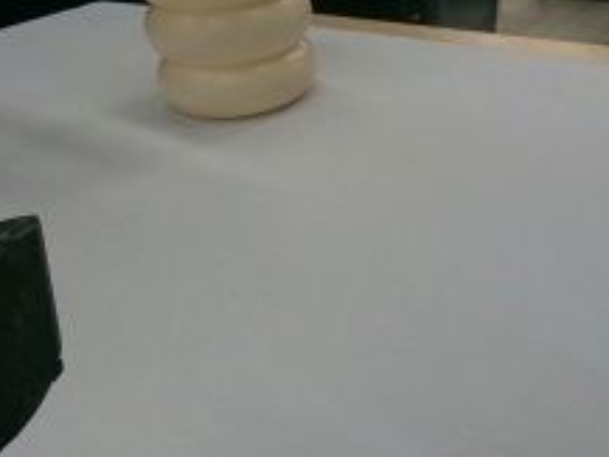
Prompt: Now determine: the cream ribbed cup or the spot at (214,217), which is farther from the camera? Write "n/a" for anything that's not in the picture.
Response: The cream ribbed cup.

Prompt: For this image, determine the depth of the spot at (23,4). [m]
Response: 0.863 m.

